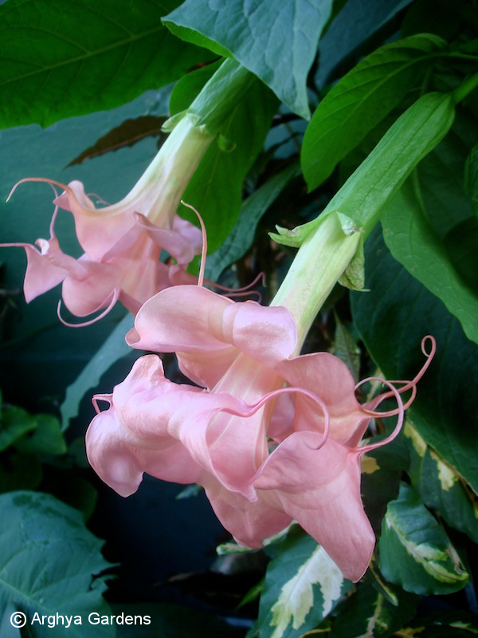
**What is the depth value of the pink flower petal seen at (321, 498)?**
34.3 centimetres

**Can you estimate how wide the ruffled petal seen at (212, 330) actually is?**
4.2 centimetres

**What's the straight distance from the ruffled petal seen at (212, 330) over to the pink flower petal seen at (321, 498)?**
9.0 centimetres

